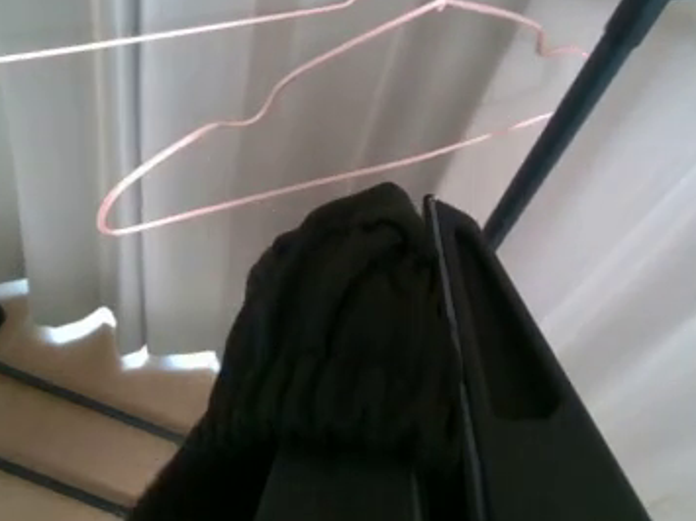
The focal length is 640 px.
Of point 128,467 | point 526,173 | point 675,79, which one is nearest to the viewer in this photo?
point 526,173

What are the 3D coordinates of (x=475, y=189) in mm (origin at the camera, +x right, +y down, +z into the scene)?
(156, -87, 774)

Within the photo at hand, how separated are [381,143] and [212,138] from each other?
0.803 feet

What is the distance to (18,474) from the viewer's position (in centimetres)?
118.3

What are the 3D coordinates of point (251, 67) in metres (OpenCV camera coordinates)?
(-0.121, -0.245, 0.806)

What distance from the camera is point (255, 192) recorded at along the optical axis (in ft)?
3.065

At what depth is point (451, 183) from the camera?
2.550 ft

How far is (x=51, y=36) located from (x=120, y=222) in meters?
0.297

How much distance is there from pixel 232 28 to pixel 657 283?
62.3 cm

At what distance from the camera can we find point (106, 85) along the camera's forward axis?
0.854 metres

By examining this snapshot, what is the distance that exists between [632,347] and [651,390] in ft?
0.369

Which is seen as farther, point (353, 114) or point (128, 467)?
point (128, 467)

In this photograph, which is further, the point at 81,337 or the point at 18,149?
the point at 81,337

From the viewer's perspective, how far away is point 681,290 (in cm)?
80.8

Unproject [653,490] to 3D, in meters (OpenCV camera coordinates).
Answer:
(0.588, 0.443, 1.209)

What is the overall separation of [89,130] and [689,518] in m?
1.323

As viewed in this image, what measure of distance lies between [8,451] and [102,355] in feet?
0.824

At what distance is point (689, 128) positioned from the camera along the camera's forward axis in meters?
0.640

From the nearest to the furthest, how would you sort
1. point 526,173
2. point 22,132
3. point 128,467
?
point 526,173, point 22,132, point 128,467

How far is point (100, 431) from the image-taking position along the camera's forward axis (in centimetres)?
126.8

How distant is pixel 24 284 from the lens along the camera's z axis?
54.67 inches

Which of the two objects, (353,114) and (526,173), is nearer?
(526,173)

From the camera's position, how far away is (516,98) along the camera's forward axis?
663 mm
